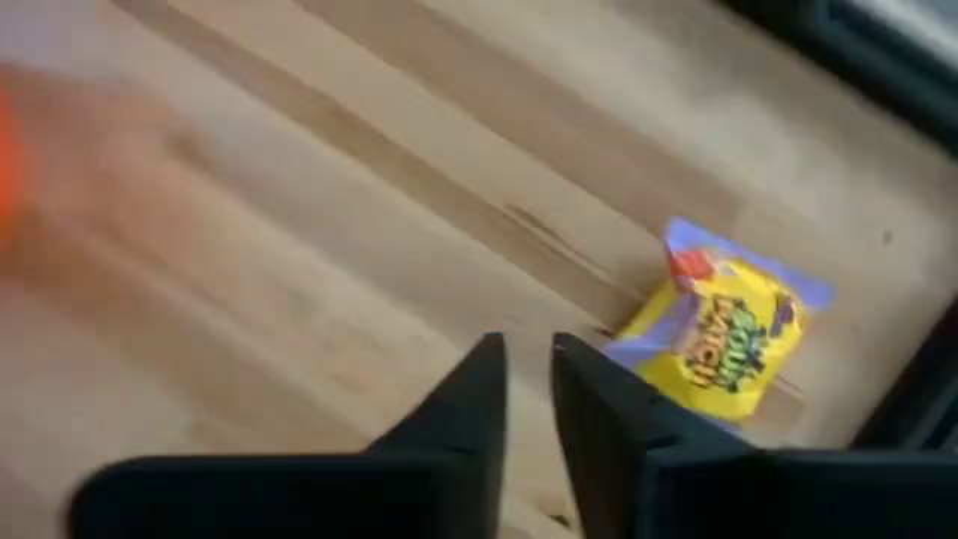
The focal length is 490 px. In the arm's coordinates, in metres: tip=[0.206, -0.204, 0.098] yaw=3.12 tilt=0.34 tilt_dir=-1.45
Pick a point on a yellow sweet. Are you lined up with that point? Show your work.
Yellow sweet: at (716, 337)
Spot straight below the gripper: (524, 305)
Error right in the image ≈ 0.078 m
Error up in the image ≈ -0.011 m
Image right, in the arm's axes = (cos(yaw), sin(yaw)) = (cos(3.12), sin(3.12)) = (-1.000, 0.022)
Image up, in the arm's axes = (-sin(yaw), cos(yaw)) = (-0.022, -1.000)
Move = error right · image right + error up · image up = 0.078 · (-1.000, 0.022) + (-0.011) · (-0.022, -1.000) = (-0.078, 0.013) m
New position = tip + move = (0.206, -0.204) + (-0.078, 0.013) = (0.128, -0.191) m
Length of the move = √((-0.078)² + 0.013²) = 0.079 m
Lined up (within 0.02 m)? 0.079 ≥ 0.02, so no
